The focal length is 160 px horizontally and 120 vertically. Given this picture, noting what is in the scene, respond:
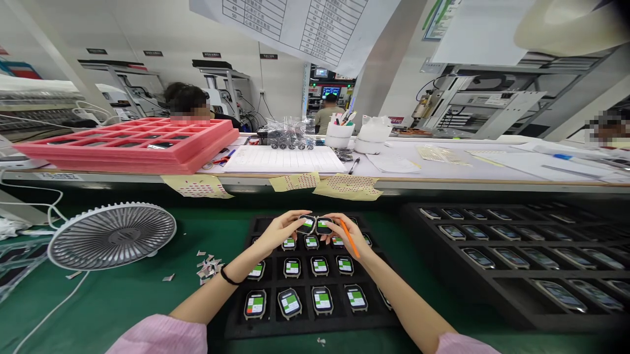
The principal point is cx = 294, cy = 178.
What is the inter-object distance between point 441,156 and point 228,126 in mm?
760

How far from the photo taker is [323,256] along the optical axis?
1.272 ft

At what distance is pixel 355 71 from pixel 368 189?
0.328 m

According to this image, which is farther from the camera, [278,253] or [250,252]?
[278,253]

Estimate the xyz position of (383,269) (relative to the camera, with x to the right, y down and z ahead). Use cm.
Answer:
(16.0, 21.8, 28.3)

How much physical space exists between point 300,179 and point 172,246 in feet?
1.439

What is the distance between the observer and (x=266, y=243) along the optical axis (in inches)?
11.04

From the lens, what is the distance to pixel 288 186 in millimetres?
407

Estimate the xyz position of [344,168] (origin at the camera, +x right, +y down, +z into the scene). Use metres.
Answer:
(0.131, -0.036, 0.413)

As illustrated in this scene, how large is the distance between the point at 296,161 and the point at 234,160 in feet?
0.555

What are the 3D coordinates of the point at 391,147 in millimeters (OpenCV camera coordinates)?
(373, -160, 606)

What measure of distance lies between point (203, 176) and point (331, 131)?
17.00 inches

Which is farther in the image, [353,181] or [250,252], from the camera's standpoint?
[353,181]

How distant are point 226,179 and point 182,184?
0.122m

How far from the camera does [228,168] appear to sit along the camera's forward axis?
15.36 inches

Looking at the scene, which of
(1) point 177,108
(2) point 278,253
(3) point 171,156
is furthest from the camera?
(1) point 177,108

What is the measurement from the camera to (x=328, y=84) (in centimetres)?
235.8

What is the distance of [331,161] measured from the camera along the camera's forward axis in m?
0.446

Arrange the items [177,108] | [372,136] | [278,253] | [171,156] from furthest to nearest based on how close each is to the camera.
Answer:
[177,108] > [372,136] > [278,253] > [171,156]

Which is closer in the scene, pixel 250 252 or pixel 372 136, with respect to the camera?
pixel 250 252

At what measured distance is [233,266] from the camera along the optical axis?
265mm

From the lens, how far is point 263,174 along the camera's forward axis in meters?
0.384

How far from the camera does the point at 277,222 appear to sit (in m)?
0.311
